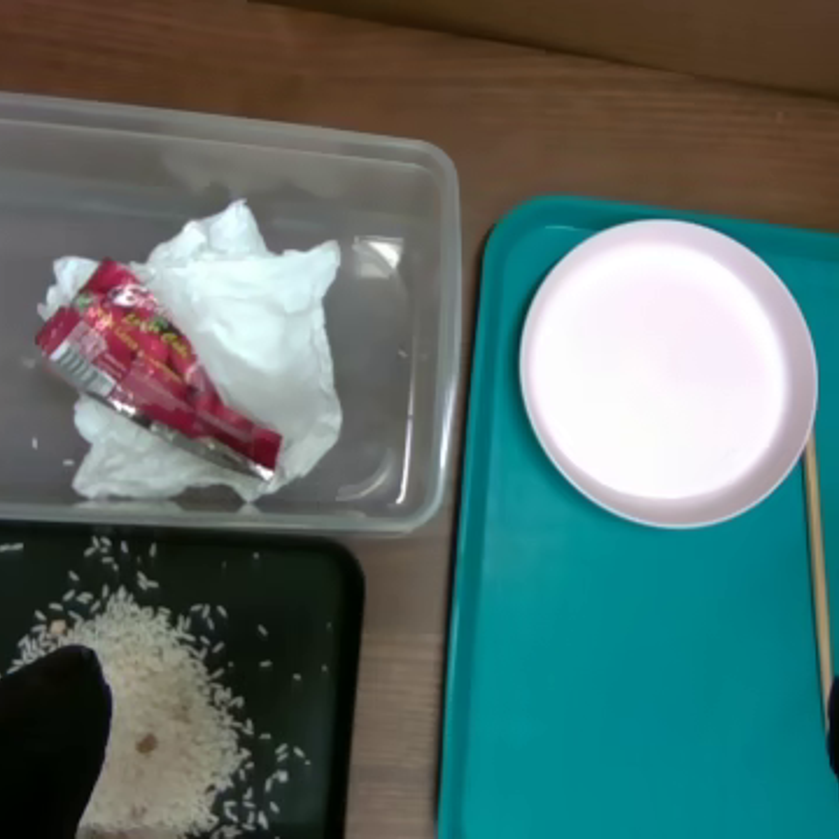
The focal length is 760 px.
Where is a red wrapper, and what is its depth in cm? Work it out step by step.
Pixel: (110, 341)
Endpoints: (73, 302), (241, 470)
Span in the image = √((241 − 73)² + (470 − 302)²) = 238 px
Real span ≈ 11.7 cm
Distance from the camera = focal length × real span / span in the image = 760 × 11.7 / 238 = 37.4 cm
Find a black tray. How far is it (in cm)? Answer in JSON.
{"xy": [280, 581], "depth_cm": 42.2}
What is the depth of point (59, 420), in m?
0.415
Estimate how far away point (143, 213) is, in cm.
43.2
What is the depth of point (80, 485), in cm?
38.5
